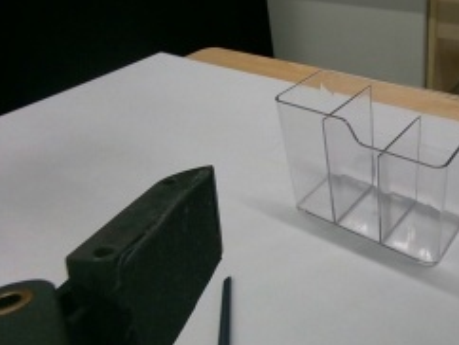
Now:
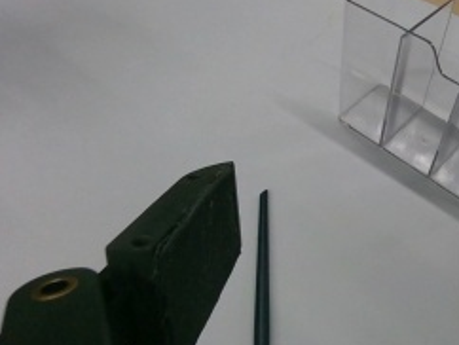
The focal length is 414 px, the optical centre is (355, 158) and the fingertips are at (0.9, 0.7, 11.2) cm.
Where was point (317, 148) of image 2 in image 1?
[278, 234]
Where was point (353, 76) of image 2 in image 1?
[305, 169]
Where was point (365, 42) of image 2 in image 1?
[301, 134]
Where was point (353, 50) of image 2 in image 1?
[294, 143]
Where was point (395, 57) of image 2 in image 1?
[323, 140]
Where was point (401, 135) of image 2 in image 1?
[354, 212]
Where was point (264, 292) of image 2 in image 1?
out of view
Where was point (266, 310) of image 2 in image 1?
out of view
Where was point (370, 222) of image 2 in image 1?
[328, 292]
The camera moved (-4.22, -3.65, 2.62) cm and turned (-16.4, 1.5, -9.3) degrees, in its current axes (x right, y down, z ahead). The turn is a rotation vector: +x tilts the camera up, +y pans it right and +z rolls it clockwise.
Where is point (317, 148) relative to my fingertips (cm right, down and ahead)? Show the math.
Match in image 1: (278, 234)
Lens distortion: small
Without the rotation = (278, 234) rotated by (16.4, -1.5, 9.3) degrees = (266, 101)
Shift in x = 266 − 317 = -51 px
Pixels from centre = 266 − 355 = -89 px
Depth = (focal length × move right − pixels from centre × move ahead) / shift = (414 × (-4.22) − (-89) × 2.62) / (-51) = (-1747.08 − (-233.18)) / (-51) = -1513.9 / (-51) = 29.7 cm
Right of the camera = (x − centre x) × depth / focal length = (317 − 355) × 29.7 / 414 = -2.7 cm
Down from the camera = (y − centre y) × depth / focal length = (148 − 158) × 29.7 / 414 = -0.7 cm
From the fingertips = (right, down, depth) − fingertips = (-2.7, -0.7, 29.7) − (0.9, 0.7, 11.2) = (-3.6, -1.4, 18.5) cm
Would the fingertips close on that exact spot? no
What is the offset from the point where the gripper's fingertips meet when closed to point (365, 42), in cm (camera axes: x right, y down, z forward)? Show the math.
Match in image 1: (301, 134)
Lens distortion: small
Without the rotation = (301, 134) rotated by (16.4, -1.5, 9.3) degrees = (301, 0)
Shift in x = 301 − 365 = -64 px
Pixels from centre = 301 − 355 = -54 px
Depth = (focal length × move right − pixels from centre × move ahead) / shift = (414 × (-4.22) − (-54) × 2.62) / (-64) = (-1747.08 − (-141.48)) / (-64) = -1605.6 / (-64) = 25.1 cm
Right of the camera = (x − centre x) × depth / focal length = (365 − 355) × 25.1 / 414 = 0.6 cm
Down from the camera = (y − centre y) × depth / focal length = (42 − 158) × 25.1 / 414 = -7.0 cm
From the fingertips = (right, down, depth) − fingertips = (0.6, -7.0, 25.1) − (0.9, 0.7, 11.2) = (-0.3, -7.7, 13.9) cm
Would the fingertips close on that exact spot? no
